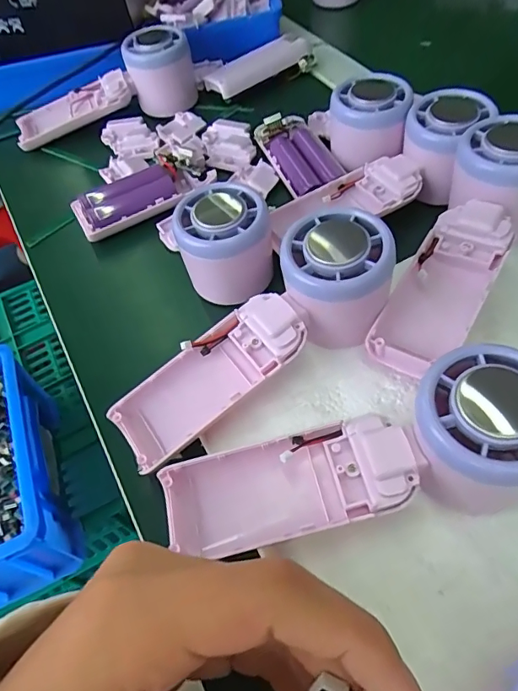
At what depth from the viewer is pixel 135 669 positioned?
4.49 inches

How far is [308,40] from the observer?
1.453ft

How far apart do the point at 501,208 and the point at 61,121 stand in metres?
0.36

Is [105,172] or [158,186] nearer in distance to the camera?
[158,186]

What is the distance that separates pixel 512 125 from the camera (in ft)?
0.87

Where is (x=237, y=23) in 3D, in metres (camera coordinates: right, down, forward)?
(-0.019, -0.294, 0.429)

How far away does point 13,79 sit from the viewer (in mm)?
430

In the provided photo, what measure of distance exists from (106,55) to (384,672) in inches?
18.77

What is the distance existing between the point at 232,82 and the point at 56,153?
165 mm

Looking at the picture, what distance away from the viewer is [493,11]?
56.6 centimetres

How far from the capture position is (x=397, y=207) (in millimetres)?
307

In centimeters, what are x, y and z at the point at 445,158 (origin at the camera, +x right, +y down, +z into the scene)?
(11.5, -11.5, 28.8)

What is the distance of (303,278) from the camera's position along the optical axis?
0.23m

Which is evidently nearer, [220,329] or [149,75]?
[220,329]

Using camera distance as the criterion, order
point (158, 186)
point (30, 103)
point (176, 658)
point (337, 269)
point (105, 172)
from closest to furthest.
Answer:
point (176, 658) < point (337, 269) < point (158, 186) < point (105, 172) < point (30, 103)

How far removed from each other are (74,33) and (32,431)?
44.5cm

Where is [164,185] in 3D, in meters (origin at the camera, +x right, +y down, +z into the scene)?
(-0.068, -0.115, 0.342)

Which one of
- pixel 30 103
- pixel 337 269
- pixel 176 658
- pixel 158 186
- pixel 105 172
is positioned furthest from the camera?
pixel 30 103

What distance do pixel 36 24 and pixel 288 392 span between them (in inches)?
18.75

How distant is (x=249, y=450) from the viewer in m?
0.21

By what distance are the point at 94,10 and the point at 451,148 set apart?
0.38m

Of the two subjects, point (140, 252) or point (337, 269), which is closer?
point (337, 269)

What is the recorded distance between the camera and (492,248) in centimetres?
25.1
